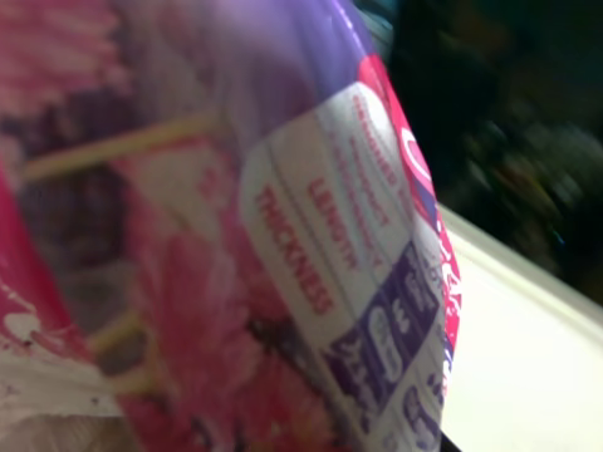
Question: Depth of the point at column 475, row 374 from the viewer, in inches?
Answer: 24.8 in or so.

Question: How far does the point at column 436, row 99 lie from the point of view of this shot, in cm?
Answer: The depth is 166.4 cm.

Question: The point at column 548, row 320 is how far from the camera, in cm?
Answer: Roughly 55.3 cm from the viewpoint.

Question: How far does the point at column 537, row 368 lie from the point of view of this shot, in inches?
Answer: I'd say 23.6 in.

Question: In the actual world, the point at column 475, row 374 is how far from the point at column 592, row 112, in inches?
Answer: ~54.5 in

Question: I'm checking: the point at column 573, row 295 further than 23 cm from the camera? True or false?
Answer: true

